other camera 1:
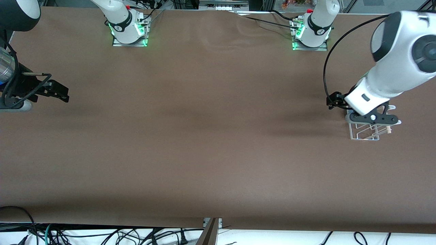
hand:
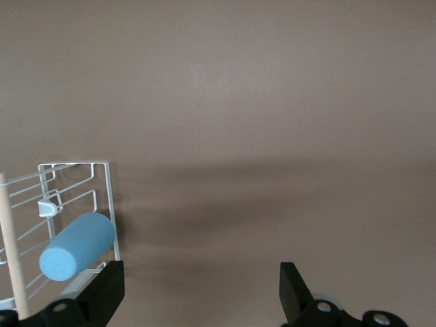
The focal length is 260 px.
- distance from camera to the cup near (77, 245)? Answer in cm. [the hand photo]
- 40.1 centimeters.
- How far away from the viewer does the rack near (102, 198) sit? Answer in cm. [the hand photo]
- 51.2 centimeters.
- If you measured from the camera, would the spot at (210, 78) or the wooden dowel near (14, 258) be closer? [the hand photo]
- The wooden dowel near (14, 258).
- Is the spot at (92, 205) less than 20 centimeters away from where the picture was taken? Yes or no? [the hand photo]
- No.
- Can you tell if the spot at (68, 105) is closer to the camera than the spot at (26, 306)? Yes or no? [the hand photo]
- No.
